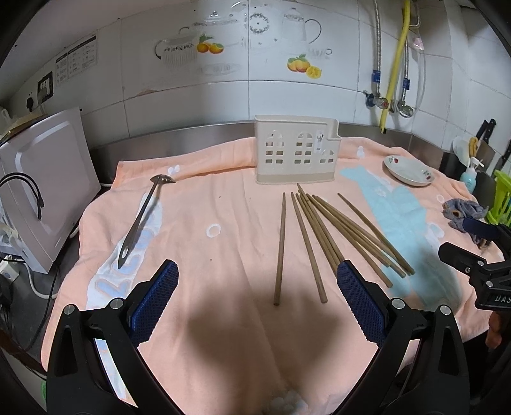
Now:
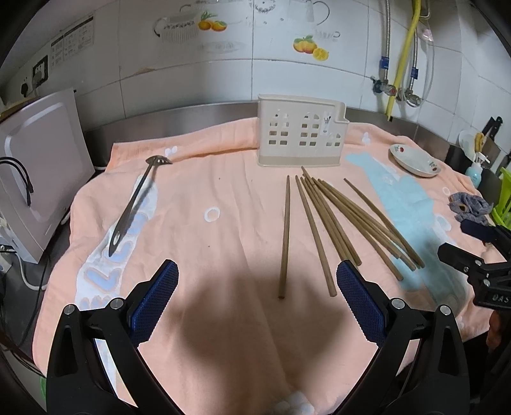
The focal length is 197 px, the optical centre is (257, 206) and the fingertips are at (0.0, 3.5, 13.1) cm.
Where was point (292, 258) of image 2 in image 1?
[286, 269]
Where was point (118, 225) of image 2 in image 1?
[127, 240]
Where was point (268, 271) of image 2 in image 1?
[264, 282]
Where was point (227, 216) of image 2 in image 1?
[228, 232]
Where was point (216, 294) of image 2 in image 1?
[217, 302]
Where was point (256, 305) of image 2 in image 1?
[253, 311]
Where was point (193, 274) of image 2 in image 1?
[197, 285]
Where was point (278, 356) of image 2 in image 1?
[273, 355]
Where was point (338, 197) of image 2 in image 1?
[331, 211]
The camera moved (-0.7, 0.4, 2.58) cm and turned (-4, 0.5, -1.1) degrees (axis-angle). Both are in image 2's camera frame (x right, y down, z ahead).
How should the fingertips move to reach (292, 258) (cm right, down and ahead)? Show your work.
In image 1: (286, 269)
Lens distortion: small
Without the rotation = (286, 269) rotated by (4, -0.5, 1.1) degrees = (283, 255)
Disparity in x = 283 - 292 = -9 px, too small to triangulate
Depth ≈ 22.7 cm
Right of the camera ≈ 4.2 cm
Down from the camera ≈ 6.2 cm
Offset = (right, down, depth) - fingertips = (4.2, 6.2, 22.7) - (0.0, 3.5, 13.1) = (4.2, 2.7, 9.6) cm
Between the fingers? no
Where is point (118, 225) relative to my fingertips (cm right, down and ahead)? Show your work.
In image 1: (127, 240)
Lens distortion: too large to triangulate
Depth ≈ 24.9 cm
Right of the camera ≈ -21.4 cm
Down from the camera ≈ 2.9 cm
Offset = (right, down, depth) - fingertips = (-21.4, 2.9, 24.9) - (0.0, 3.5, 13.1) = (-21.4, -0.6, 11.8) cm
Between the fingers? no
